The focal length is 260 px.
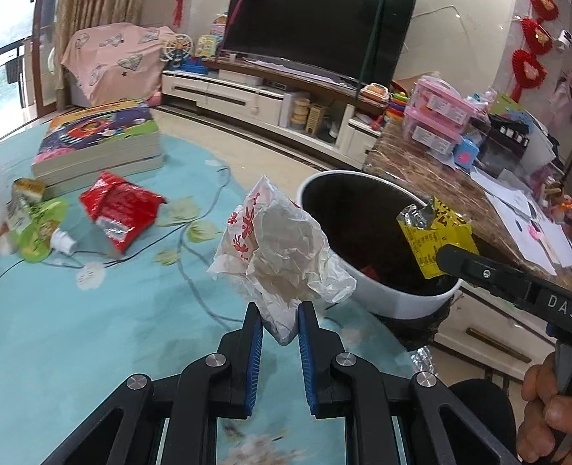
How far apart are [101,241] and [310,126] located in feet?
4.573

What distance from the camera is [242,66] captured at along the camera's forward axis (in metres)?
1.338

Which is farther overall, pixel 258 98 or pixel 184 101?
pixel 184 101

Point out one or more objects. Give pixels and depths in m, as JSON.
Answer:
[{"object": "crumpled paper", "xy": [280, 250], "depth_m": 0.110}]

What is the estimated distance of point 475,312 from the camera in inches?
19.24

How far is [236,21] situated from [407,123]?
1.400 m

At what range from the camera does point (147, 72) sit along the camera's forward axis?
1.483 meters

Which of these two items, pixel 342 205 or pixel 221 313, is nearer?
pixel 221 313

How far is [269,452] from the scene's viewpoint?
0.105 meters

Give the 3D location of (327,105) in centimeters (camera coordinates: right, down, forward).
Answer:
(24.5, -75.3, 140.7)

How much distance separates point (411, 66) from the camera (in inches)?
45.91

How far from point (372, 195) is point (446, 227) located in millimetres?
175

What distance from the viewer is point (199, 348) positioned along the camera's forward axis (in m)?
0.145

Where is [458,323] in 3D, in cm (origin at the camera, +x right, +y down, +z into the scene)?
(44.0, 22.4, 52.8)

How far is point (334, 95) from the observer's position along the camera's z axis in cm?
121.4

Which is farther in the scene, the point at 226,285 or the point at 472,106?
the point at 472,106

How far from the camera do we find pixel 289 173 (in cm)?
130.0

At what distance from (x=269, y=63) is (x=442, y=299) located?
1659 mm
